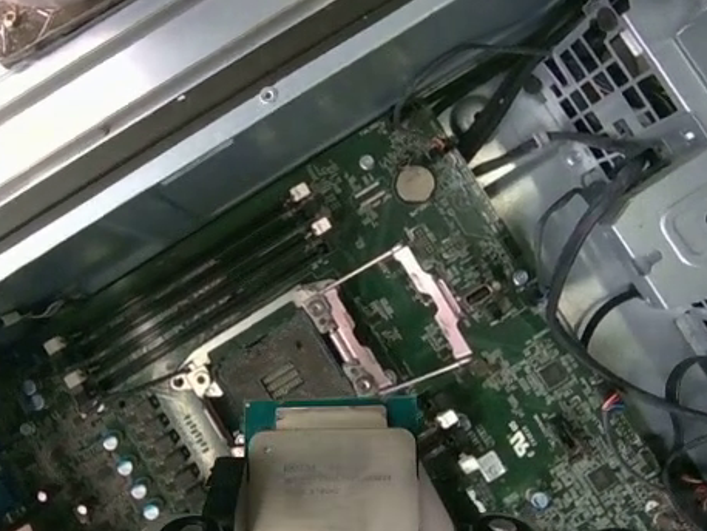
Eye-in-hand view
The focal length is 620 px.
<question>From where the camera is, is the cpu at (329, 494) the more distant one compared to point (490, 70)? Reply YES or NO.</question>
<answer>NO</answer>
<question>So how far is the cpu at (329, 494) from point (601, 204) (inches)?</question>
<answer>My estimate is 6.9 in.</answer>
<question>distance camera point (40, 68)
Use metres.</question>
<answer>0.341 m from the camera.</answer>
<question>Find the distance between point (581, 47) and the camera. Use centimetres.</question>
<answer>Looks like 29.5 cm.</answer>
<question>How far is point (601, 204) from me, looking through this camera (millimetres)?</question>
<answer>Estimated at 264 mm.</answer>
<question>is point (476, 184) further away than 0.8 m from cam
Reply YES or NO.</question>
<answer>NO</answer>
